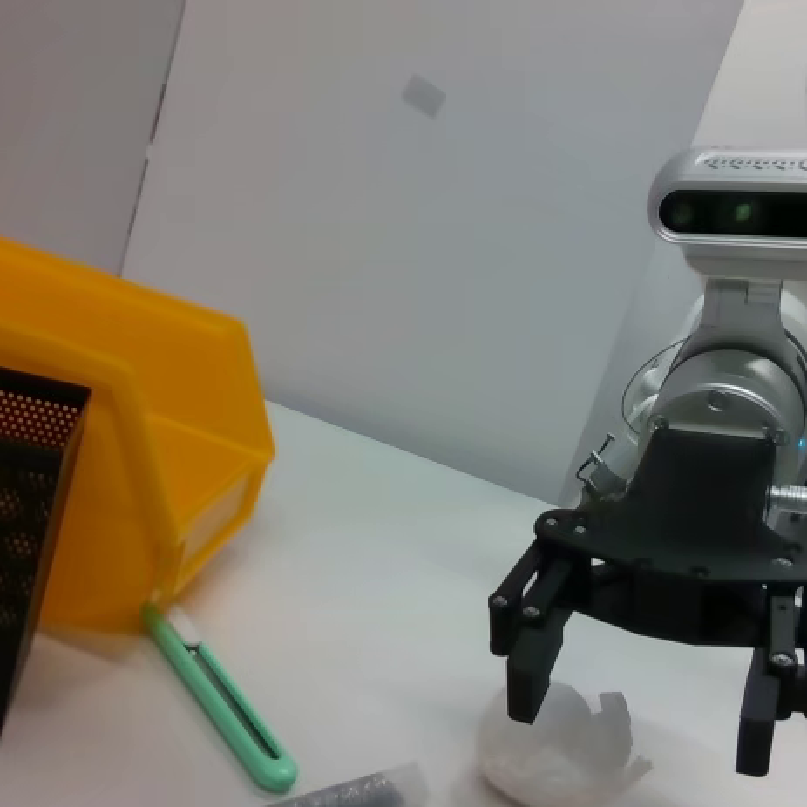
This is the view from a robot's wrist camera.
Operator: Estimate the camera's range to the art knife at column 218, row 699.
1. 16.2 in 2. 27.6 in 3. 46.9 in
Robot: 1.
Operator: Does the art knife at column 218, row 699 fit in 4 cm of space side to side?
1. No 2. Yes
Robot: 2.
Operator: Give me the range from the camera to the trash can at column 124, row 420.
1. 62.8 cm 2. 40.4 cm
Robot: 2.
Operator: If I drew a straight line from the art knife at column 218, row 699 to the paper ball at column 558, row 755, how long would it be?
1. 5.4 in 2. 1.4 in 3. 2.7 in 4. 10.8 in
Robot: 1.
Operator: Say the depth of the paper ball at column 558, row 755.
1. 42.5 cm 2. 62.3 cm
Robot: 1.
